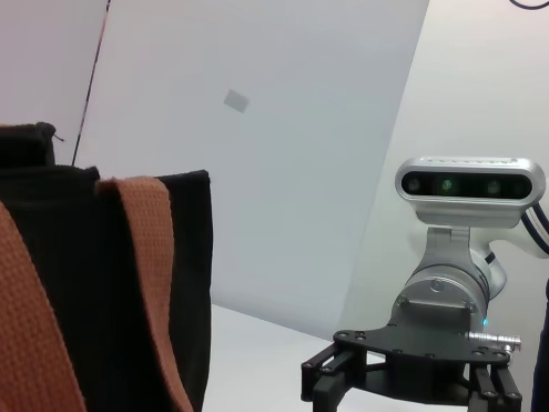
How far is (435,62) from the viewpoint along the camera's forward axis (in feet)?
6.159

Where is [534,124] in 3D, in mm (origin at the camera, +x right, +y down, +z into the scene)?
(710, -221, 1877)

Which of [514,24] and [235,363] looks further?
[514,24]

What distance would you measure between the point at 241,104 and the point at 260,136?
0.155 ft

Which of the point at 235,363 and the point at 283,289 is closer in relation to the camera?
the point at 235,363

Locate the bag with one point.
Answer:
(88, 320)

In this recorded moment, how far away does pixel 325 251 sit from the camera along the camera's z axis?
89.9cm

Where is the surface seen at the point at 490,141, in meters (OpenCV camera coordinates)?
(0.598, -0.178, 1.892)

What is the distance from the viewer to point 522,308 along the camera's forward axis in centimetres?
194.2

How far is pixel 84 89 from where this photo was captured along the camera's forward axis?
0.901 m

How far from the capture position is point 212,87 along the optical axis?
2.923 ft

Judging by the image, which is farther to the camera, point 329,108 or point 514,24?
point 514,24

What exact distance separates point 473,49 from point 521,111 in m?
0.216

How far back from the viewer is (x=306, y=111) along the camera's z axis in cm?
88.3

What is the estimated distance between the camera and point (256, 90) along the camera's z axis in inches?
34.88

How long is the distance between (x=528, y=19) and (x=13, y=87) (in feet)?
4.962

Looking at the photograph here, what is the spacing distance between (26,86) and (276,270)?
38.5 centimetres

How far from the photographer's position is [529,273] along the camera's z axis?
191.9cm
